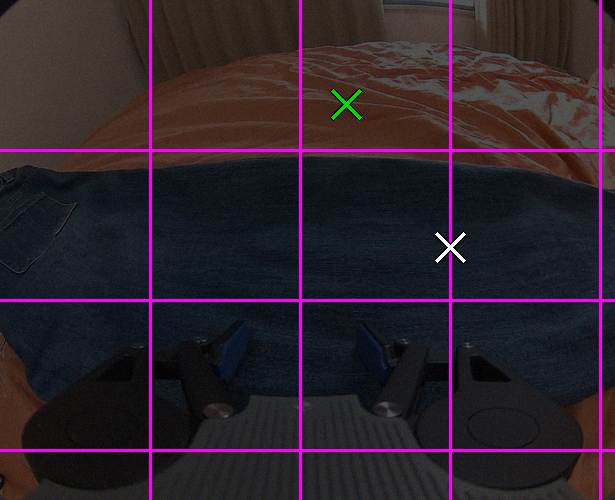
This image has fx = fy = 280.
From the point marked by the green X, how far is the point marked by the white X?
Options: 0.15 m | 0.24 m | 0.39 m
0.24 m
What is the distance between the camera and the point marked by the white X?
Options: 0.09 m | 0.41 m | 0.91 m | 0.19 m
0.19 m
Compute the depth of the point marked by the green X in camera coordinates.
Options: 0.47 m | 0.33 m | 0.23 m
0.33 m
